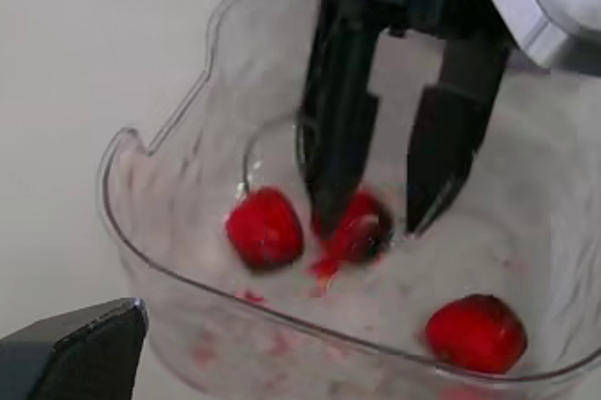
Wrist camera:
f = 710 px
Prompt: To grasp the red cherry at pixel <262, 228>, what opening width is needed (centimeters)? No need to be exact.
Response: 3 centimeters

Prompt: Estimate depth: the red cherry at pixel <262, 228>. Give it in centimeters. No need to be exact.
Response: 27 centimeters

